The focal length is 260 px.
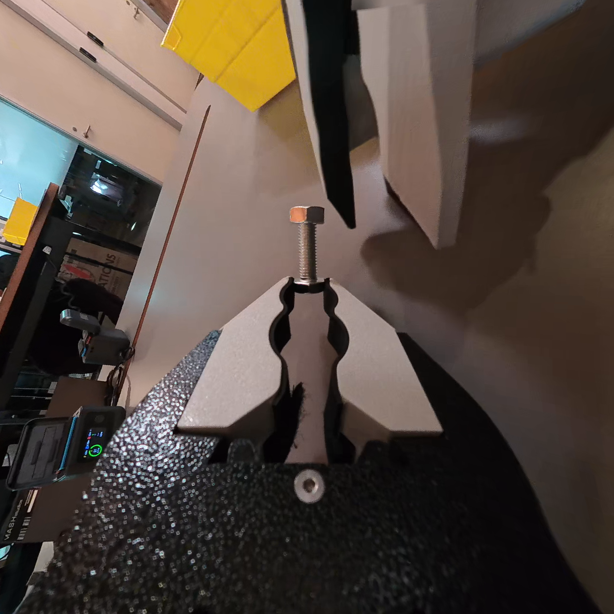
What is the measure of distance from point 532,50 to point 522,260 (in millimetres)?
103

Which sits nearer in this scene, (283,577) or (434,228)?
(283,577)

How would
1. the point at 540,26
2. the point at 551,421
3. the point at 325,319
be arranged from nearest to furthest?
the point at 540,26, the point at 551,421, the point at 325,319

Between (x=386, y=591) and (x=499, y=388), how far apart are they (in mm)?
82

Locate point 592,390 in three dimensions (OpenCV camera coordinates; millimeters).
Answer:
(88, 26, 79)

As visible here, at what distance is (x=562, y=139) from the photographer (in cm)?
10.1

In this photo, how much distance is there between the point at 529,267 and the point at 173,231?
1.543 ft

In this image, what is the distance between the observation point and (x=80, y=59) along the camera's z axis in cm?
301.4

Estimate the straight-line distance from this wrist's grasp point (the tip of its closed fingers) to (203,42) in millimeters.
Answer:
267

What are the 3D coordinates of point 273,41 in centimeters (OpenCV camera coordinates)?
(-3.0, -23.6, 22.9)

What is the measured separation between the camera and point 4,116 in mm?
2618

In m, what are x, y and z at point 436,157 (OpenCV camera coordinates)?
(0.031, -0.036, 0.062)

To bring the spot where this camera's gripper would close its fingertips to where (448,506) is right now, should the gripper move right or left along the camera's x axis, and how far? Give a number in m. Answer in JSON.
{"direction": "right", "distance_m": 0.026}

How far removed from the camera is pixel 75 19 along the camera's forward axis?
115.93 inches

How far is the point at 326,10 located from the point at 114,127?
177.91 inches

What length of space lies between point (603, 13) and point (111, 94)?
4771mm

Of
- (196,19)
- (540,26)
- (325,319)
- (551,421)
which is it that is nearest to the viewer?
(540,26)

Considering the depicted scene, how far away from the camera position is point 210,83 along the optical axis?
0.53 meters

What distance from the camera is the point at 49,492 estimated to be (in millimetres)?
416

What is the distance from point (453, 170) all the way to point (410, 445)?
6.7 cm

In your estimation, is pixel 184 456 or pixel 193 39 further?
pixel 193 39

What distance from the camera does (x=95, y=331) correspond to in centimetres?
39.3

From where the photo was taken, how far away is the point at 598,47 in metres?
0.10

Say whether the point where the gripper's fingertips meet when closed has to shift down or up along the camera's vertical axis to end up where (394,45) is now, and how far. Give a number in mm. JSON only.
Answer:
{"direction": "up", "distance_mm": 41}

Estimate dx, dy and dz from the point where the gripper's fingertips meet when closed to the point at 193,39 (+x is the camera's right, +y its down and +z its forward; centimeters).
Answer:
(-10.6, -23.4, 8.8)

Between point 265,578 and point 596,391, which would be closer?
point 265,578

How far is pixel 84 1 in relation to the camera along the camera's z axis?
3.00 meters
